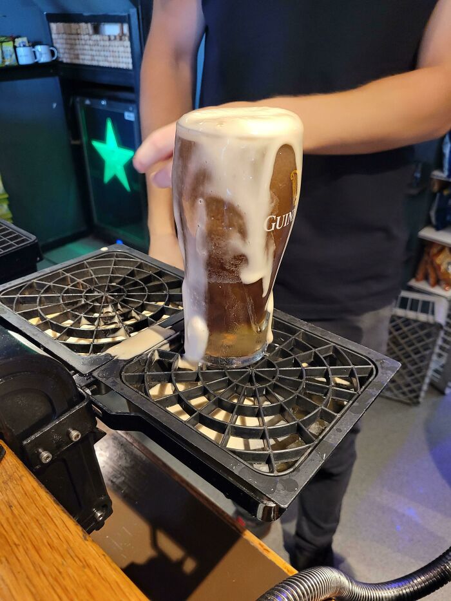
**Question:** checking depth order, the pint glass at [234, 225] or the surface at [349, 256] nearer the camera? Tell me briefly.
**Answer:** The pint glass at [234, 225], I think.

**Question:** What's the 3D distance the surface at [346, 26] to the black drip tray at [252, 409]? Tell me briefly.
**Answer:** Roughly 32.5 centimeters in a straight line.

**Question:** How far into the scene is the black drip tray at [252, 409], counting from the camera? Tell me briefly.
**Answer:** Estimated at 36.7 centimeters.

